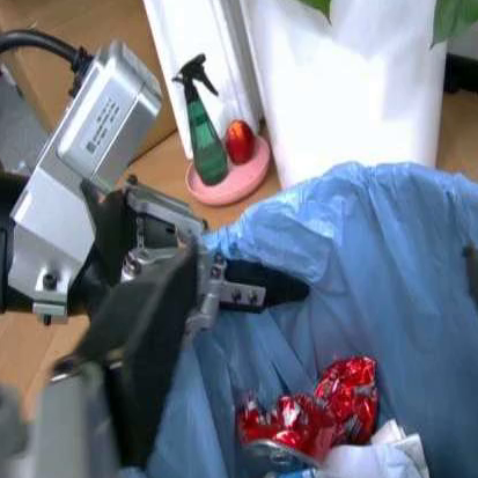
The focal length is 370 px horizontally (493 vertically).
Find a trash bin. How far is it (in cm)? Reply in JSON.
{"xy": [376, 237], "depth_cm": 21.8}
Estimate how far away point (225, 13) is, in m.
0.825
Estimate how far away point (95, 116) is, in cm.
14.9
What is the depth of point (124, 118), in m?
0.155
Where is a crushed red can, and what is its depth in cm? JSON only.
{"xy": [296, 432], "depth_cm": 24.8}
